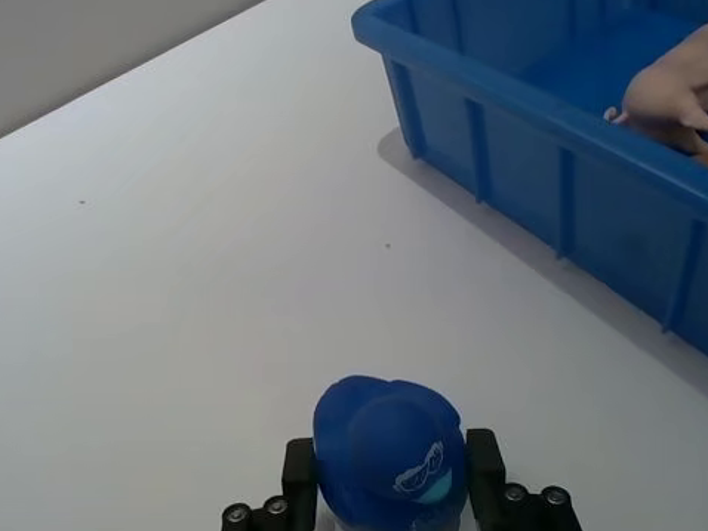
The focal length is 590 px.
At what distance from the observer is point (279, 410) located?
198 millimetres

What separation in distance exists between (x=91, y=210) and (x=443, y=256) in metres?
0.187

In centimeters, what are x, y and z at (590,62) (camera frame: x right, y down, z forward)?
(11.6, -9.9, 28.2)

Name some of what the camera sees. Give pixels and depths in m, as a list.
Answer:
- box (559,191): 0.189 m
- blue toy (387,459): 0.140 m

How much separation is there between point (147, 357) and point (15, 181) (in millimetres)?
192

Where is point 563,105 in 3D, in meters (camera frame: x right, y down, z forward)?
(0.061, -0.047, 0.168)

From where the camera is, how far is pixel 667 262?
0.559 ft

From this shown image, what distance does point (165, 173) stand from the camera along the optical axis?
31.2cm

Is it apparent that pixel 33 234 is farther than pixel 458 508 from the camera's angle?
Yes

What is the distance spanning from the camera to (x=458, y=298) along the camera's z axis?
218mm

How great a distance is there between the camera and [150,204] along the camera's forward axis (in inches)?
11.61

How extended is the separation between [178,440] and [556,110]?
6.26 inches

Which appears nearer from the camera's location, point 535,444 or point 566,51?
point 535,444

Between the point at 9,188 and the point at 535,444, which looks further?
the point at 9,188

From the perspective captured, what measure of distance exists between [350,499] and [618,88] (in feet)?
0.716

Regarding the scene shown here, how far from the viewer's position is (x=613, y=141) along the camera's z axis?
154 millimetres

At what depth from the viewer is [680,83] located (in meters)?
0.220

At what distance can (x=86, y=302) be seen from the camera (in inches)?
10.00
